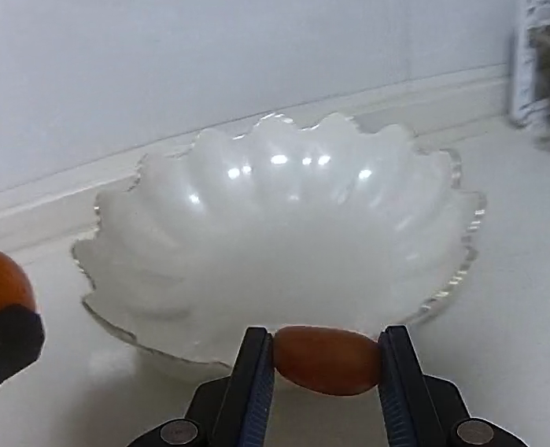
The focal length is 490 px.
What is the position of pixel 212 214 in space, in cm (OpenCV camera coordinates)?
(-5.5, -0.8, 43.1)

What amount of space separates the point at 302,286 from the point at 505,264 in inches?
6.19

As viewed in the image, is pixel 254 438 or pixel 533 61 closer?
pixel 254 438

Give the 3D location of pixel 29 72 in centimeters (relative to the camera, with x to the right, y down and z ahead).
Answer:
(-22.8, -13.5, 39.0)

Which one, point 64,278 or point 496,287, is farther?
point 64,278

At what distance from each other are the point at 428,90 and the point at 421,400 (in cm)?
49.0

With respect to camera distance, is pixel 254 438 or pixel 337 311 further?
pixel 337 311

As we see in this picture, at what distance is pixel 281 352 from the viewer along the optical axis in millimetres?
115

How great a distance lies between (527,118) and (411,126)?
5.47 inches

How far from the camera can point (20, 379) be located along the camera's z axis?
0.32 meters

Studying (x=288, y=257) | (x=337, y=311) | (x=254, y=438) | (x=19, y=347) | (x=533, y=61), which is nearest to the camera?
(x=254, y=438)

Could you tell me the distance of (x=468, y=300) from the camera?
12.71 inches

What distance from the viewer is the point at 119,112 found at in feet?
1.44

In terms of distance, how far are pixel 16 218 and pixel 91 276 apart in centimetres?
20.0

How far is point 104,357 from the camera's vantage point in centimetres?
33.3

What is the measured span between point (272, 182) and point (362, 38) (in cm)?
17.9

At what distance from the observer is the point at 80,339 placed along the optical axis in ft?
1.15

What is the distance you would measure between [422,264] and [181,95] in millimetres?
274

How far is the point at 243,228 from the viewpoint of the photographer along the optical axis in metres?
0.42

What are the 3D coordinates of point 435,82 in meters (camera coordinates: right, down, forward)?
(0.180, -0.161, 0.514)

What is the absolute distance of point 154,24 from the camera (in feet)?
1.32

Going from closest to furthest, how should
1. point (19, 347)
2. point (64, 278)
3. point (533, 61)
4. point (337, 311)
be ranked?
1. point (19, 347)
2. point (337, 311)
3. point (64, 278)
4. point (533, 61)

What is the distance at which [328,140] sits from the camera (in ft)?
1.42
